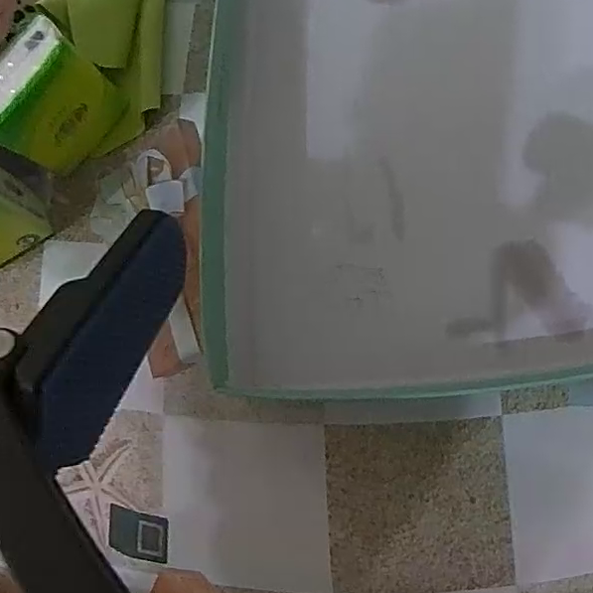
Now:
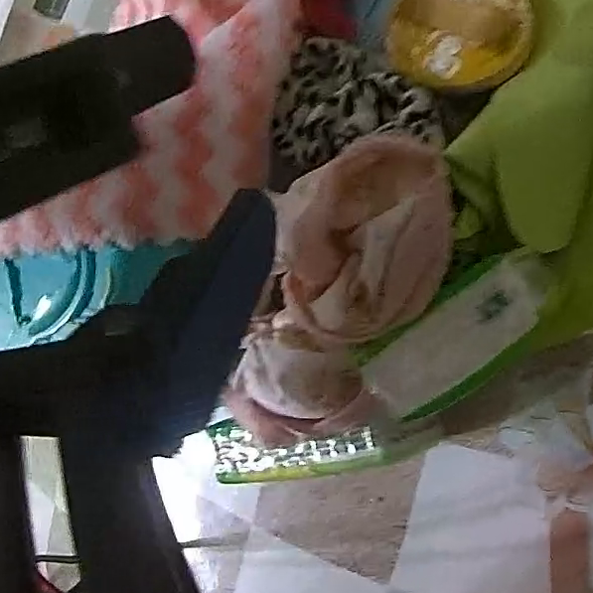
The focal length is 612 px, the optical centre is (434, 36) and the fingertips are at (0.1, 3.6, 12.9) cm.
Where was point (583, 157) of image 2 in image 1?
[130, 10]
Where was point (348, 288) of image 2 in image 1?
out of view
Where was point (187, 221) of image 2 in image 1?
out of view
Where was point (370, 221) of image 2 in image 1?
out of view
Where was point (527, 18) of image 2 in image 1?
out of view
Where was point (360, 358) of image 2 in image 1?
out of view
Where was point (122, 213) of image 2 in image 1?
out of view
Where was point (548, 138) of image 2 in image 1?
out of view
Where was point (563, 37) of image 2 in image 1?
out of view
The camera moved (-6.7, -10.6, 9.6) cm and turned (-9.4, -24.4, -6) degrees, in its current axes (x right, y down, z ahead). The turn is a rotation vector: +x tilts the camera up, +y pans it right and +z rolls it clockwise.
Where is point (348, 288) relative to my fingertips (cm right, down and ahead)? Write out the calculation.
Match in image 1: out of view, so can't triangulate
Depth by eye ≈ 13.1 cm
Right of the camera ≈ -2.0 cm
Down from the camera ≈ 5.8 cm
From the fingertips = (right, down, depth) - fingertips = (-2.0, 5.8, 13.1) - (0.1, 3.6, 12.9) = (-2.1, 2.2, 0.2) cm
Is that point where the fingertips would close? no
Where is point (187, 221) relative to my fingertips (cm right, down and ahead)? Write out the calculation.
Match in image 1: out of view, so can't triangulate
Depth by eye ≈ 15.7 cm
Right of the camera ≈ -7.0 cm
Down from the camera ≈ 5.2 cm
From the fingertips = (right, down, depth) - fingertips = (-7.0, 5.2, 15.7) - (0.1, 3.6, 12.9) = (-7.1, 1.6, 2.8) cm
Is that point where the fingertips would close? no
